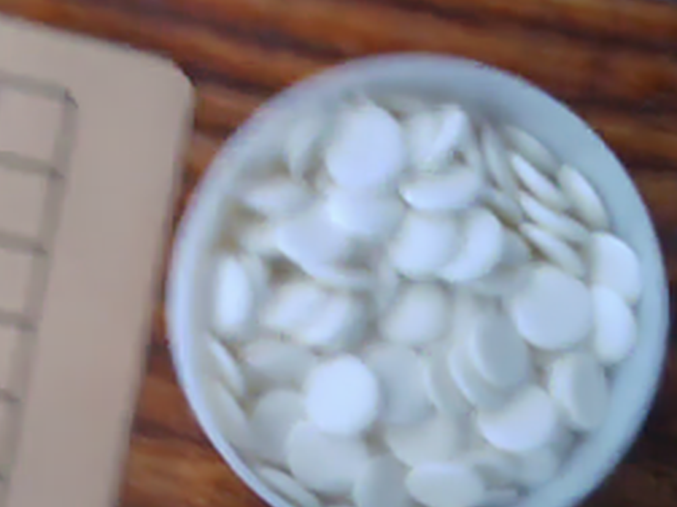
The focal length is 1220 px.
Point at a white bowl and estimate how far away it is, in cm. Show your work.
Position in the image: (416, 74)
Endpoints: (240, 128), (597, 485)
Span in pixels = sqrt((597 - 240)**2 + (485 - 128)**2) = 505 px
Physical span ~ 13.2 cm
Distance = focal length * physical span / span in pixels = 1220 * 13.2 / 505 = 31.9 cm
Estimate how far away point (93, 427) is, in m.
0.36
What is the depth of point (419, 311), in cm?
32.5
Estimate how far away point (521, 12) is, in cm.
36.4
